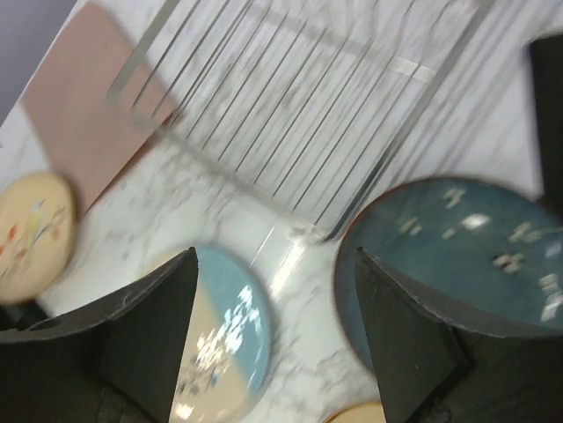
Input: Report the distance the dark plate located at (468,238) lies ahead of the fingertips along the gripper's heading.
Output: 10.8cm
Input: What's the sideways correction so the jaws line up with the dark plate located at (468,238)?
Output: 18.0cm to the right
